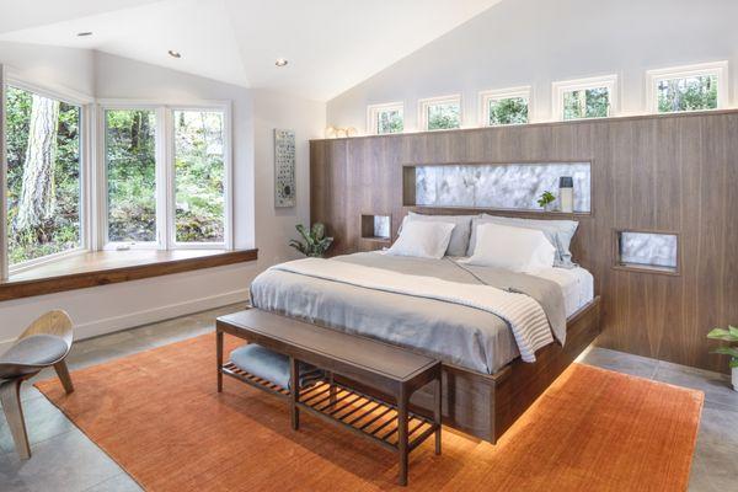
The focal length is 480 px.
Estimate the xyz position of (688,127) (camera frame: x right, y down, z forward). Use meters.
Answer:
(2.42, -0.90, 3.66)

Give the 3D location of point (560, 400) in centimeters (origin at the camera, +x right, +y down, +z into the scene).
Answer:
(124, 100, 312)

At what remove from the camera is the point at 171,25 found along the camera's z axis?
14.2 ft

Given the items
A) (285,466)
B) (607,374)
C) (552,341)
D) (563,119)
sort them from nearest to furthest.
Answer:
(285,466) → (552,341) → (607,374) → (563,119)

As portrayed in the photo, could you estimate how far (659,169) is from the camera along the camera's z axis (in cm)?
380

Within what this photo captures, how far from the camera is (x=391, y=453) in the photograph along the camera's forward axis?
2508 millimetres

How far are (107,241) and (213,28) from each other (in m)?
2.56

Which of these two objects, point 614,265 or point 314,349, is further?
point 614,265

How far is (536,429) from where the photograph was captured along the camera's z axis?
2740mm

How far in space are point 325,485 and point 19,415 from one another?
1.60m

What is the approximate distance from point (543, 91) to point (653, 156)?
126cm

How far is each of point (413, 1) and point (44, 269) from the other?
4.18m

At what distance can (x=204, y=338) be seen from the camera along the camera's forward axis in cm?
432

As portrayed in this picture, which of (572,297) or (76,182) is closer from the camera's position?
(572,297)

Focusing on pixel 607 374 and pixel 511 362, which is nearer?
pixel 511 362

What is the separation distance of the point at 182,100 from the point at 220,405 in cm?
370

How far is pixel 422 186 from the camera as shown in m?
5.49

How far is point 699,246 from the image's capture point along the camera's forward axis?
3.67 metres

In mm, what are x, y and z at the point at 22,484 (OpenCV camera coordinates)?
(-1602, 1101, 2230)

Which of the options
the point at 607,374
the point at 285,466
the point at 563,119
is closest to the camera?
the point at 285,466

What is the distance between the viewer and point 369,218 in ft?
19.6

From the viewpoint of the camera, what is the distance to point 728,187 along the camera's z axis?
353 centimetres

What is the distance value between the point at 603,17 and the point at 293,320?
3.72 meters
